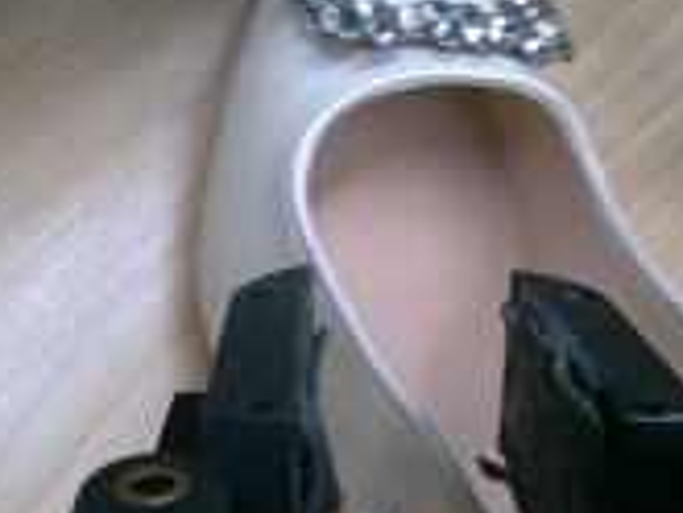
How far would I have to move to get from the shoe at (x=420, y=229) to point (x=180, y=146) in a straight line?

5 cm

When you look at this picture and think about how far things are from the camera, which would you say is nearer, the shoe at (x=420, y=229) or point (x=482, y=64)?

point (x=482, y=64)

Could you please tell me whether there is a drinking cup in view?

No, there isn't.

Where along the depth axis is point (x=643, y=349), counting from the camera?

9 cm

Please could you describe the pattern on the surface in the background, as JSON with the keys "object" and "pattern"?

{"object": "background surface", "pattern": "light wood grain"}

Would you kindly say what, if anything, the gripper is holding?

The gripper doesn't appear to be holding anything, as its jaws are open with the edge of a pale shoe between them.

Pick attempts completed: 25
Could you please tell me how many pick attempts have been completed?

25 pick attempts have been completed.

